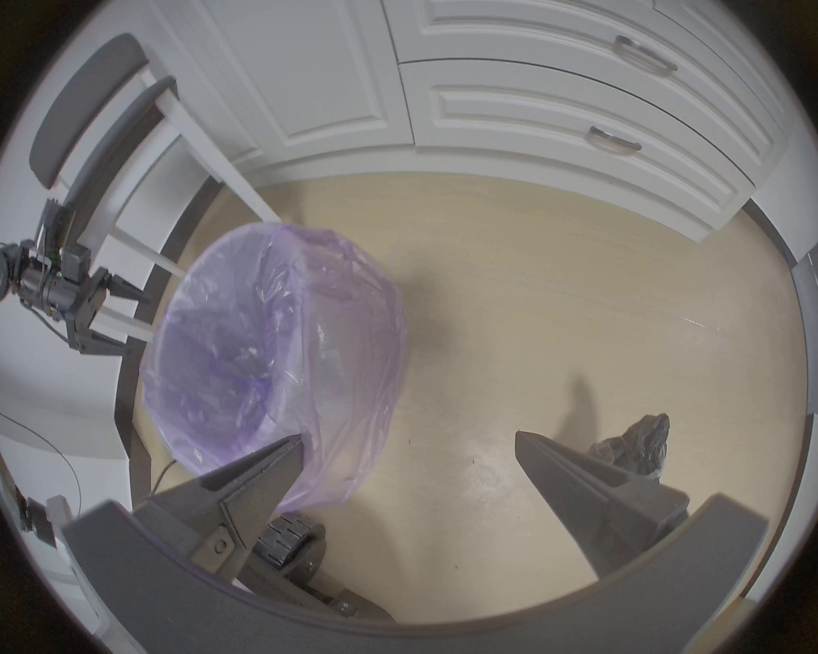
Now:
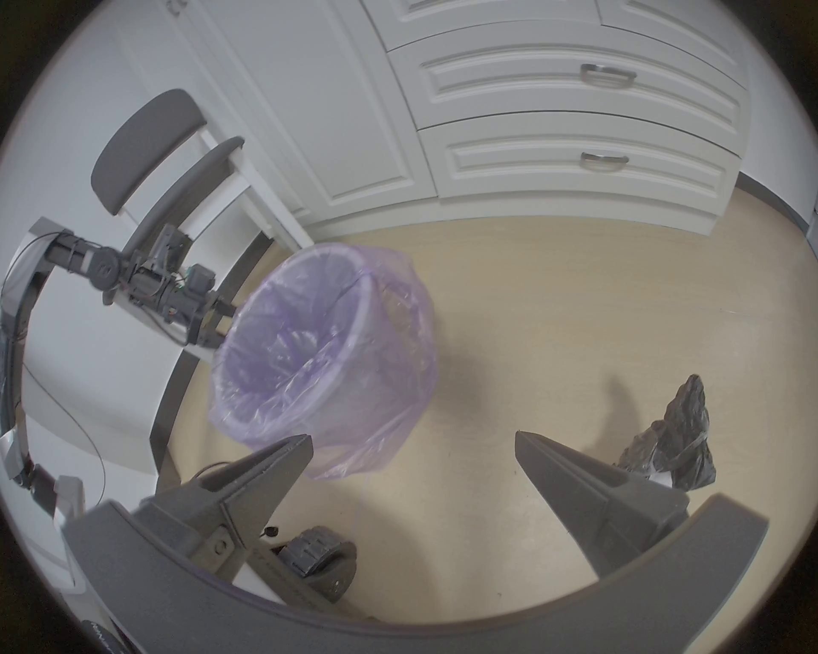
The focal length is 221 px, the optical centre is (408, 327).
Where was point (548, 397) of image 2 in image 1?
[512, 389]
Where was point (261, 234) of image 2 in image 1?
[209, 178]
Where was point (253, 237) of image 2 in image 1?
[201, 182]
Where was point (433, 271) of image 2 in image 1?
[401, 232]
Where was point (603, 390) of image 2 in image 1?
[567, 388]
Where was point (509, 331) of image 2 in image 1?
[480, 313]
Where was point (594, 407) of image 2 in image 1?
[556, 404]
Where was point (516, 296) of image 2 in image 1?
[491, 273]
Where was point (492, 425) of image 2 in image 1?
[453, 414]
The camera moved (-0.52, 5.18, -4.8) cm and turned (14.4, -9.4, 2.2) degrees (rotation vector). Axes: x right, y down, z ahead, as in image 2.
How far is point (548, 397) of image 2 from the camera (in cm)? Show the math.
In image 1: (512, 389)
Lens distortion: too large to triangulate
Estimated depth ≈ 29.6 cm
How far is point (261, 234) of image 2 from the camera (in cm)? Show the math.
In image 1: (209, 178)
Lens distortion: too large to triangulate
Estimated depth ≈ 99.4 cm
